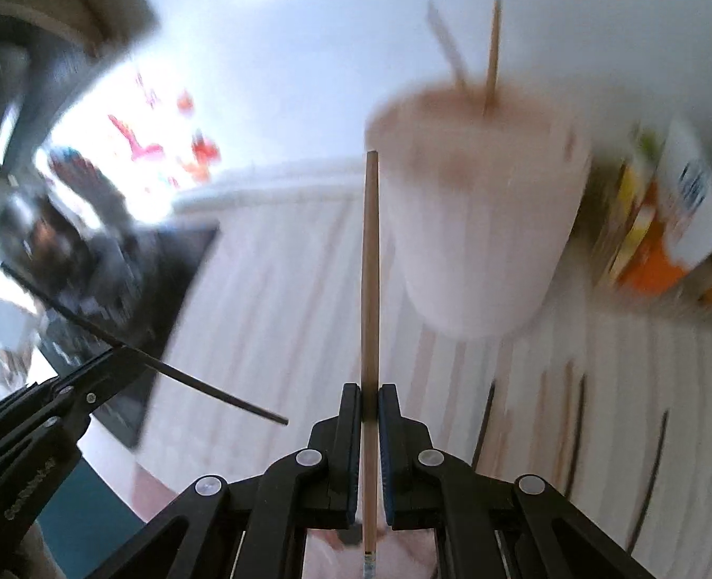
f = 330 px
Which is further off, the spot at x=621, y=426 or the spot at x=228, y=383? The spot at x=228, y=383
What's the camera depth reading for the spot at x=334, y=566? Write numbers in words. Eleven inches
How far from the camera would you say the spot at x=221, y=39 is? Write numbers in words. Eleven inches
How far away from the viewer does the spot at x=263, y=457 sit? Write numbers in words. Thirteen inches
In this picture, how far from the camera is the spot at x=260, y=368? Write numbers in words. Fifteen inches
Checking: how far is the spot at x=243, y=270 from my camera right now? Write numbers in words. Eighteen inches
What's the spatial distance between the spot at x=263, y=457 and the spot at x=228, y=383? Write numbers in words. Four inches
